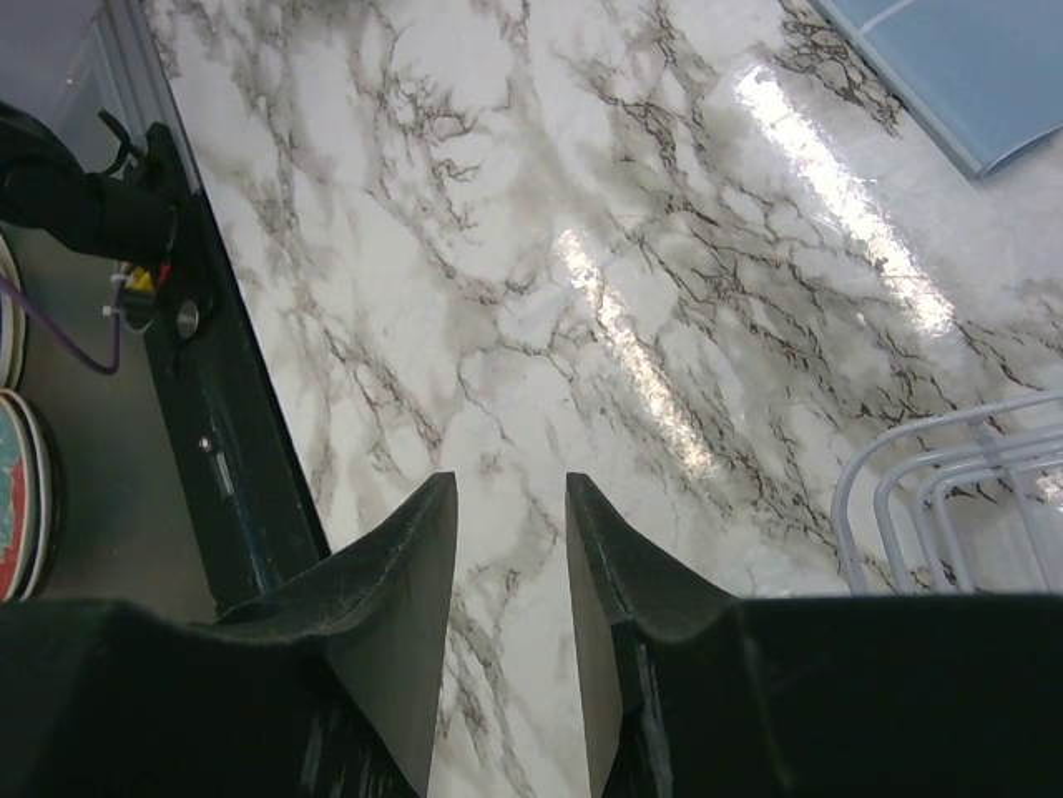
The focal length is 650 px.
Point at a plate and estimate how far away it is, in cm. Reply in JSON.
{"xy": [17, 458], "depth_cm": 61.1}
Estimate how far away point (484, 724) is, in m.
0.346
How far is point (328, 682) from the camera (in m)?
0.060
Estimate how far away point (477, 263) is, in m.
0.360
